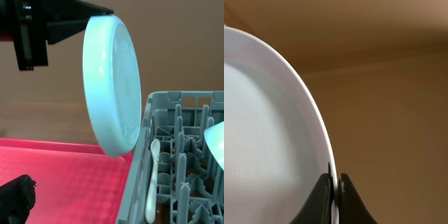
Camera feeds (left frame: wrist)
Q1. quick one: wrist camera frame, up or down for the fingers to point at the plate at (113, 87)
(a) up (b) down
A1. a

Q2. Would lining up on the plate at (113, 87) mean heading right?
(a) Yes (b) No
A2. b

Q3. Tell me the distance between the camera and the plate at (113, 87).
(a) 8 inches (b) 14 inches (c) 24 inches (d) 43 inches
A3. a

